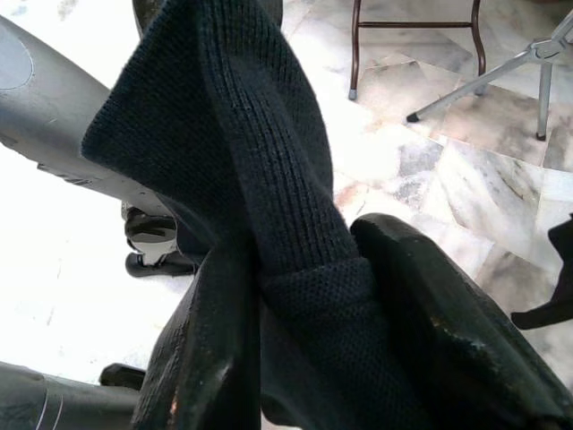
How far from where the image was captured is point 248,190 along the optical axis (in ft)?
0.24

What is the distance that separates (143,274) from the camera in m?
0.87

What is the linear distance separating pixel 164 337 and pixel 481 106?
136.3cm

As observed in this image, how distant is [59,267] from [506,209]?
1.19 meters

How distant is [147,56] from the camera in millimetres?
75

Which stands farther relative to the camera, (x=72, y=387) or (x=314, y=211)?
(x=72, y=387)

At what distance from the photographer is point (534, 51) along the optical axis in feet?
2.97

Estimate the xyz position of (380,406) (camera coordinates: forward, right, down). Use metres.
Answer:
(0.065, 0.017, 0.035)

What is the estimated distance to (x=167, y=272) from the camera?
875 mm

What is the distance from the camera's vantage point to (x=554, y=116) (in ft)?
3.94

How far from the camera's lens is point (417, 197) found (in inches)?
39.55

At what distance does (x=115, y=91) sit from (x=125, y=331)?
2.827 feet

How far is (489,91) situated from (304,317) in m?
1.42

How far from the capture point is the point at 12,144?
24.8 centimetres

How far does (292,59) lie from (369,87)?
46.67 inches

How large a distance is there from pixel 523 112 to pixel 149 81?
4.667 ft

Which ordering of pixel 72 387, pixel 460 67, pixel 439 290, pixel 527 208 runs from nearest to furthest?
pixel 439 290, pixel 72 387, pixel 527 208, pixel 460 67

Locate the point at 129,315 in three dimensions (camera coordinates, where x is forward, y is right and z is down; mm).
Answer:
(834, -362, 240)

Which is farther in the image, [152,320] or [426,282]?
[152,320]

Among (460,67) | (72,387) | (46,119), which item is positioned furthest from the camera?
(460,67)

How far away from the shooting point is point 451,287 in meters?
0.06

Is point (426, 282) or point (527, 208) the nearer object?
point (426, 282)

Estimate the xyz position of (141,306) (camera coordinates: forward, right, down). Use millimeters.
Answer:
(846, -337, 222)
